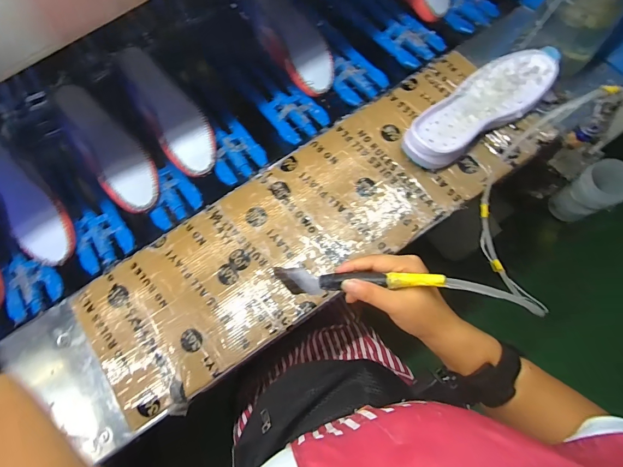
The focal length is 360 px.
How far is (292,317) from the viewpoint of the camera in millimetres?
525

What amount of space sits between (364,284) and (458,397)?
14.9cm

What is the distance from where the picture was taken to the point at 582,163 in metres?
0.72

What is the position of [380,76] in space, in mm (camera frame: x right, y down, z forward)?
(134, -313, 733)

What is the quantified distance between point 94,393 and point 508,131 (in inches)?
30.76

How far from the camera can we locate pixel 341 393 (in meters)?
0.43

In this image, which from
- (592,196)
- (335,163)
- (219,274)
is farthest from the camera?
(592,196)

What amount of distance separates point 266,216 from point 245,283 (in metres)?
0.11

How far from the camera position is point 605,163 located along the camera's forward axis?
72.9 centimetres

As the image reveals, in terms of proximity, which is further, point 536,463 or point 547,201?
point 547,201

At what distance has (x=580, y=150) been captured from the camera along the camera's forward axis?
722mm

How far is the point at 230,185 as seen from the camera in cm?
63.7

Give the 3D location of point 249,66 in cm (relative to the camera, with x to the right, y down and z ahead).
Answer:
(-13.2, -34.7, 73.7)

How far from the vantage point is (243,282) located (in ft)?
1.78

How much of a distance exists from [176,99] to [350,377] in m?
0.54

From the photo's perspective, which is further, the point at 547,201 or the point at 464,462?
the point at 547,201

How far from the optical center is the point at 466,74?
2.238ft

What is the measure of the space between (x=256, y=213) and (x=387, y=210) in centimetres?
21.0

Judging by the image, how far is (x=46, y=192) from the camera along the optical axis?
578 millimetres

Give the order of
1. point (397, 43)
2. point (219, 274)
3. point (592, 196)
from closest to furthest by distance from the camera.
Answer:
point (219, 274) → point (592, 196) → point (397, 43)

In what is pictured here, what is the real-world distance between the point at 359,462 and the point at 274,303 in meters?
0.29

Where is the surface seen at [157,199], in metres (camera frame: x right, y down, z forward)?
(-0.279, -0.061, 0.623)

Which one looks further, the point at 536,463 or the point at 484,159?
the point at 484,159
